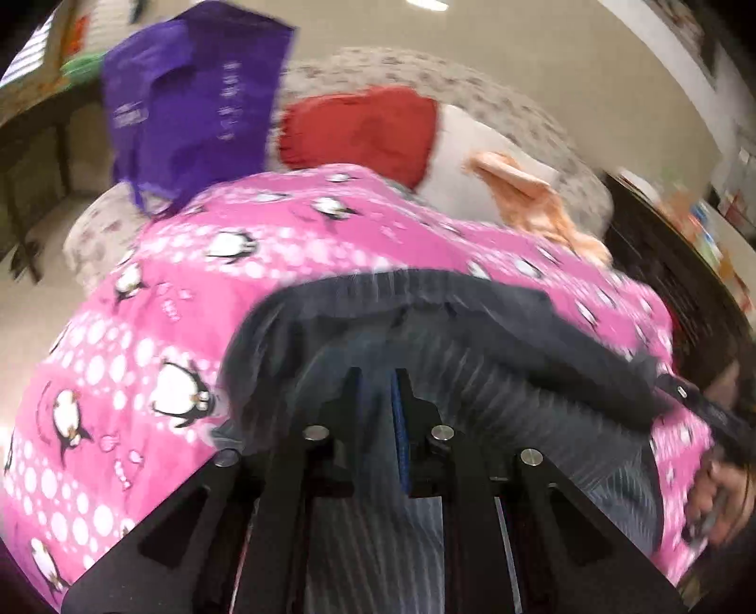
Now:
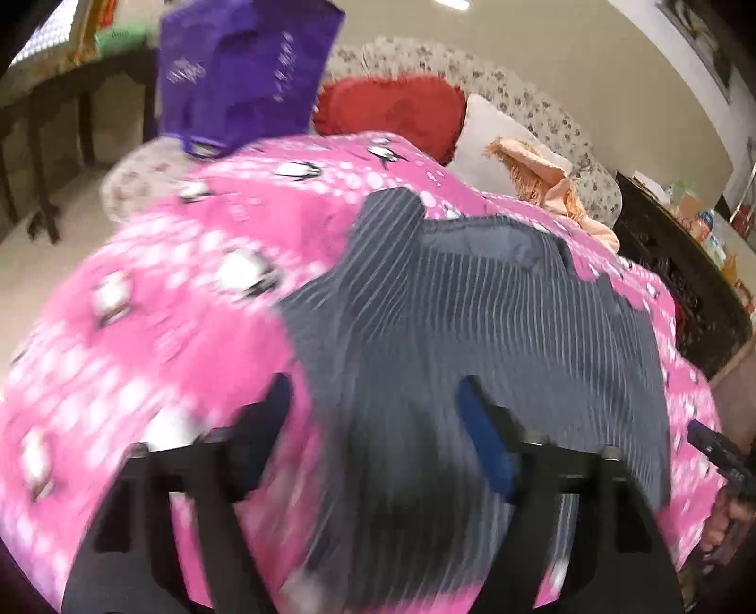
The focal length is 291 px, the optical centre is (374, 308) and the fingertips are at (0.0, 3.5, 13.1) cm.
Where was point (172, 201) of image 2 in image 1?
[110, 295]
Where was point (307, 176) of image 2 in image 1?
[241, 255]
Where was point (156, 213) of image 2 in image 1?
[95, 312]
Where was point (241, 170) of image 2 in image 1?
[174, 249]
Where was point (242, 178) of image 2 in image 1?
[173, 262]
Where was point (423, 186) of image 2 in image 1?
[377, 250]
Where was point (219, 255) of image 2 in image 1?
[155, 369]
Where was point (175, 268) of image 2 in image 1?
[115, 386]
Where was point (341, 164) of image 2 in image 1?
[281, 231]
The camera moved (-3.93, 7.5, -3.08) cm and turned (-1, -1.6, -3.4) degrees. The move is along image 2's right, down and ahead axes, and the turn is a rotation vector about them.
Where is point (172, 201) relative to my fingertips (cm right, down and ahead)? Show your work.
Same point in image 1: (110, 295)
Lens distortion: too large to triangulate
Depth ≈ 22.0 cm
Right of the camera ≈ -19.7 cm
Down from the camera ≈ -10.5 cm
Offset = (right, down, depth) - fingertips = (-19.7, -10.5, 22.0) - (0.0, 3.5, 13.1) = (-19.7, -14.0, 8.9) cm
Between the fingers? no
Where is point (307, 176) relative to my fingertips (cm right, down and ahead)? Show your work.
Same point in image 1: (241, 255)
Lens distortion: too large to triangulate
Depth ≈ 26.8 cm
Right of the camera ≈ -6.8 cm
Down from the camera ≈ -13.4 cm
Offset = (right, down, depth) - fingertips = (-6.8, -13.4, 26.8) - (0.0, 3.5, 13.1) = (-6.8, -16.9, 13.7) cm
Between the fingers? no
